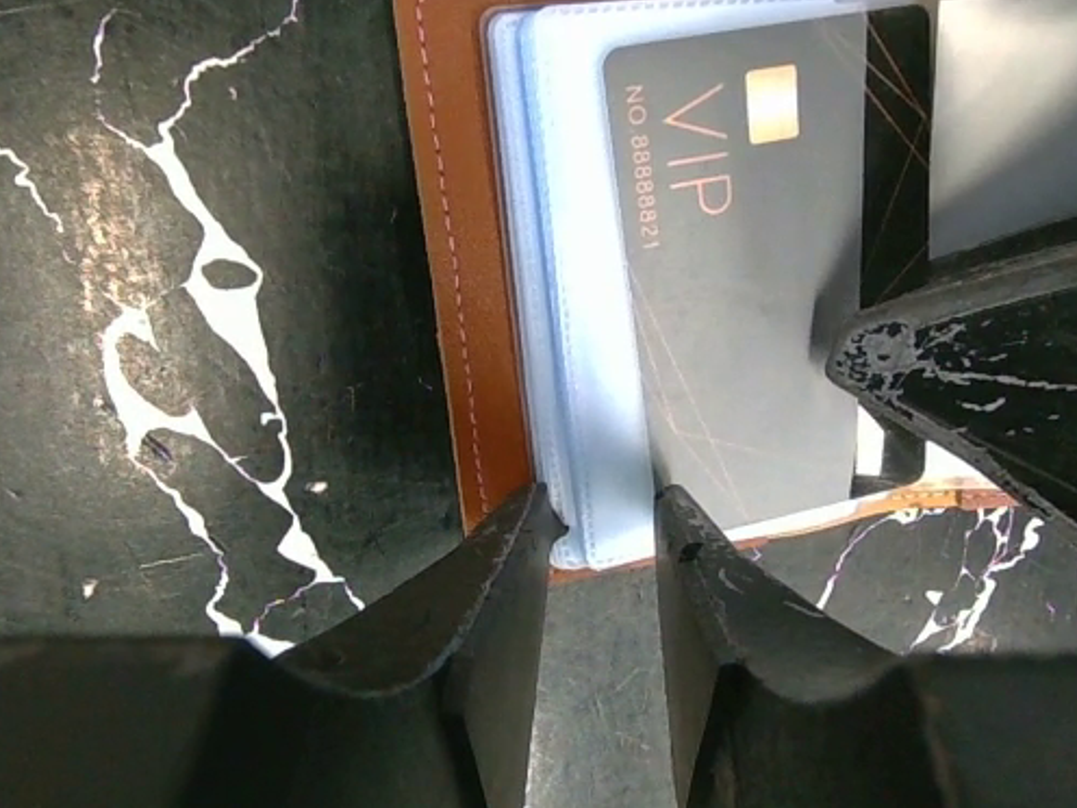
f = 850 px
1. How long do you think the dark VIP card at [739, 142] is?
3.3 inches
